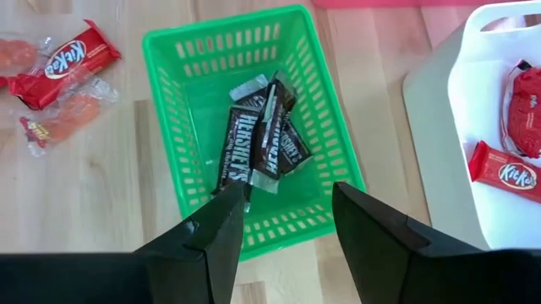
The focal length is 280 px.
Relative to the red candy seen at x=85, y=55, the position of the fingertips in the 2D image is lower.
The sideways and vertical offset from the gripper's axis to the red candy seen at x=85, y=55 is 153 mm to the left and 51 mm up.
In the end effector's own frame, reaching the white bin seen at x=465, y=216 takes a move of 127 mm to the right, 55 mm down and 67 mm forward.
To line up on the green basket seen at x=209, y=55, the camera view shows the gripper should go up.
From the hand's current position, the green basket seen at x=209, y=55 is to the left.
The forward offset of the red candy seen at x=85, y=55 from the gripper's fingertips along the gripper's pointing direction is 127 mm.
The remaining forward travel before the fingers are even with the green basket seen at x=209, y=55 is 120 mm.
